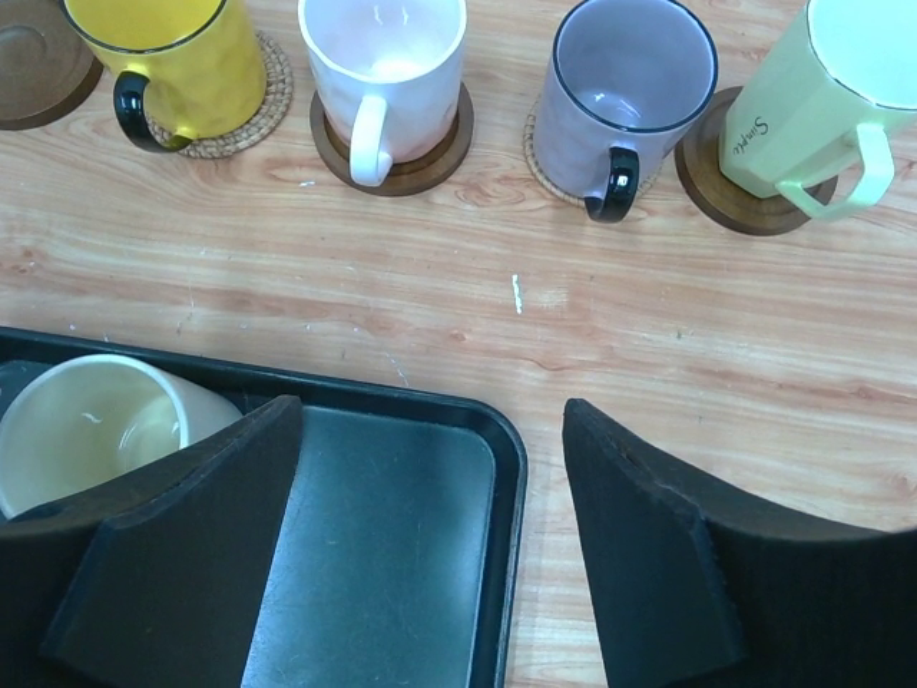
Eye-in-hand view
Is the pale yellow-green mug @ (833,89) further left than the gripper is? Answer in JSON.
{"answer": false}

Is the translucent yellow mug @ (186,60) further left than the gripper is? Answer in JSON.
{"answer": true}

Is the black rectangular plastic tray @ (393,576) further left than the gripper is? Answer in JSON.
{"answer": true}

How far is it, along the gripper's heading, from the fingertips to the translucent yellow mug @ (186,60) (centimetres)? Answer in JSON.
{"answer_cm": 22.1}

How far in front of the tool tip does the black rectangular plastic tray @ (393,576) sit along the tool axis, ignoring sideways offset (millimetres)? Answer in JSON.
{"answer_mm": 20}

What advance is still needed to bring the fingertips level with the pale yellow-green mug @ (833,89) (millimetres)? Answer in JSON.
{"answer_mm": 186}

